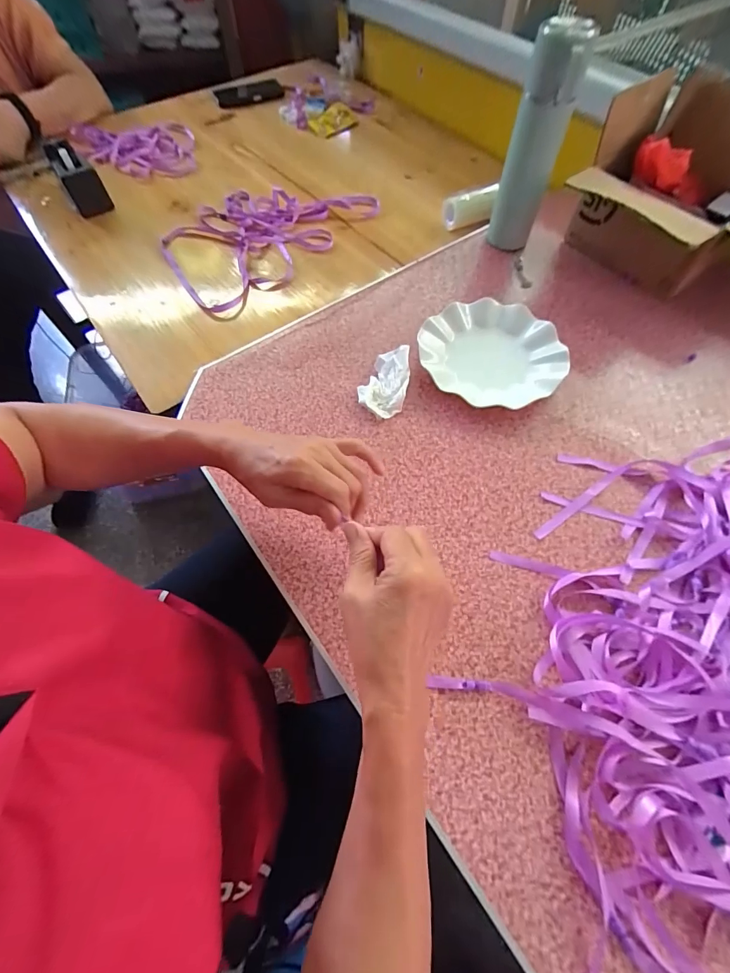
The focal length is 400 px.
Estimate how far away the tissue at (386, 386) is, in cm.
51.1
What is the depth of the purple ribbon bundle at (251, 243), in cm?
72.1
